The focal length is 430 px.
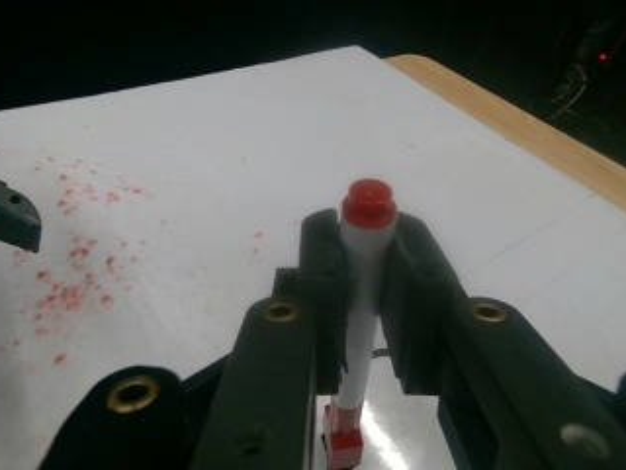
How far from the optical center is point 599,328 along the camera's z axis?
0.21 metres

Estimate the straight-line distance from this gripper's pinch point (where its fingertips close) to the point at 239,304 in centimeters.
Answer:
10.7

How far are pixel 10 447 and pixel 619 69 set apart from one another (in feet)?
6.29

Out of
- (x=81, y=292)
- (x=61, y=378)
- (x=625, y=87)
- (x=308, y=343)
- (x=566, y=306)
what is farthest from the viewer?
(x=625, y=87)

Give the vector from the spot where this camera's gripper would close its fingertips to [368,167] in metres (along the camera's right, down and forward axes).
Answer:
(0.027, -0.053, 0.183)

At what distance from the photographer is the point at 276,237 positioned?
0.24 m

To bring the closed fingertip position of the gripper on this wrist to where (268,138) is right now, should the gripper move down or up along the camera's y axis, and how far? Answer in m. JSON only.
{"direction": "up", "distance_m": 0.076}

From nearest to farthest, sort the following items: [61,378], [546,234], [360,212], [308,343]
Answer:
[308,343], [360,212], [61,378], [546,234]

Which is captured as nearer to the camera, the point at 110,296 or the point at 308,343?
the point at 308,343

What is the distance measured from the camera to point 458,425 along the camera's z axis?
0.223 feet

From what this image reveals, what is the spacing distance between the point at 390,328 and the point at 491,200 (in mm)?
224

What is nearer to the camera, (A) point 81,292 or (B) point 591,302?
(A) point 81,292

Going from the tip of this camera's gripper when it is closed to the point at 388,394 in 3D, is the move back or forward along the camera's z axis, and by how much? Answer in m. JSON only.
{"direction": "forward", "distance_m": 0.064}

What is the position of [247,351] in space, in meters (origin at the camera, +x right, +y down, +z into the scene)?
(-0.009, 0.017, 0.062)

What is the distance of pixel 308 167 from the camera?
0.945 ft

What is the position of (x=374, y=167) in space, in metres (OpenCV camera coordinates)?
(0.043, -0.047, 0.295)

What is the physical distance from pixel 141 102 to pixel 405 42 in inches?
42.65

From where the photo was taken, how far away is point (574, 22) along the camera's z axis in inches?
52.56

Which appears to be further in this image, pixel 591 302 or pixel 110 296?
pixel 591 302

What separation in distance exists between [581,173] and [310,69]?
25.3 cm

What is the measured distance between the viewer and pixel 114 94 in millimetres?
332

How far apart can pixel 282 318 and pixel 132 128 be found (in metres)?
0.28

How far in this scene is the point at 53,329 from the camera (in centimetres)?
18.7

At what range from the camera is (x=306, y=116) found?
13.17 inches

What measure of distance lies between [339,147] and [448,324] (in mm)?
249

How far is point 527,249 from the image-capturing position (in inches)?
9.86

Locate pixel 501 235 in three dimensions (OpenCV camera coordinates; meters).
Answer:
(0.116, 0.001, 0.258)
